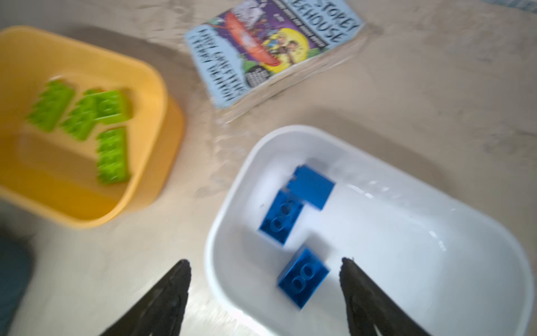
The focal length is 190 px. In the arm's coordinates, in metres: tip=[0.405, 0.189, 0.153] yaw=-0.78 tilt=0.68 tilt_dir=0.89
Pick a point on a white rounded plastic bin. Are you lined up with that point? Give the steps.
White rounded plastic bin: at (226, 210)
Where the gripper would land, going straight down: (274, 241)
Offset right in the image: about -0.042 m
Offset up in the image: about 0.030 m
Image right, in the arm's axes = (cos(yaw), sin(yaw)) = (cos(-0.78), sin(-0.78)) = (0.711, -0.703)
Image up, in the arm's axes = (-sin(yaw), cos(yaw)) = (0.703, 0.711)
Move = offset right * image right + offset up * image up = -0.042 * (0.711, -0.703) + 0.030 * (0.703, 0.711) = (-0.009, 0.051) m
Target = tip + move = (0.405, 0.189) + (-0.009, 0.051) = (0.396, 0.240) m
Distance to move = sqrt((-0.009)^2 + 0.051^2) = 0.052 m
Lined up (within 0.02 m)? 0.052 >= 0.02, so no
